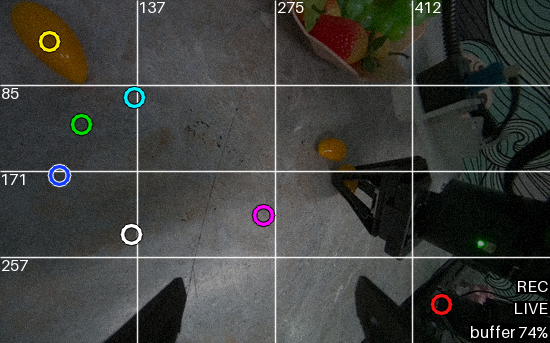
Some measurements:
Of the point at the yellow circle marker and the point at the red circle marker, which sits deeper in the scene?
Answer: point at the red circle marker
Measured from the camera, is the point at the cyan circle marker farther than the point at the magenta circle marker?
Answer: no
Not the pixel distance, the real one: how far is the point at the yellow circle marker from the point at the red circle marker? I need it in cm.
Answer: 59.5
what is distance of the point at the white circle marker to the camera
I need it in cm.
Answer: 14.1
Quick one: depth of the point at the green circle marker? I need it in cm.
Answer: 12.9
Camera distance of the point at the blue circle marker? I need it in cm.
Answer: 12.3
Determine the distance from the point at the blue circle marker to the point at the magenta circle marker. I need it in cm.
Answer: 15.3
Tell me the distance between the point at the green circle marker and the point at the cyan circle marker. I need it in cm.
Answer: 3.7
